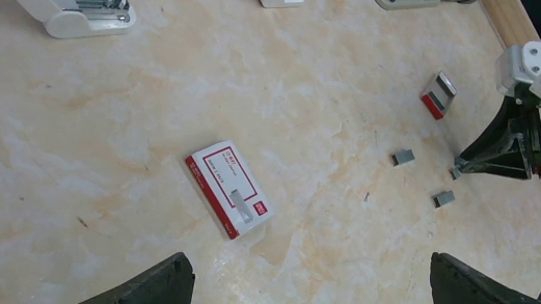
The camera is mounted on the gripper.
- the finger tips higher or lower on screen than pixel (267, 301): Higher
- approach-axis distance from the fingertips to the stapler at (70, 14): 7.1 in
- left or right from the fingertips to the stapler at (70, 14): Left
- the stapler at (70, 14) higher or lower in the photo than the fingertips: Higher
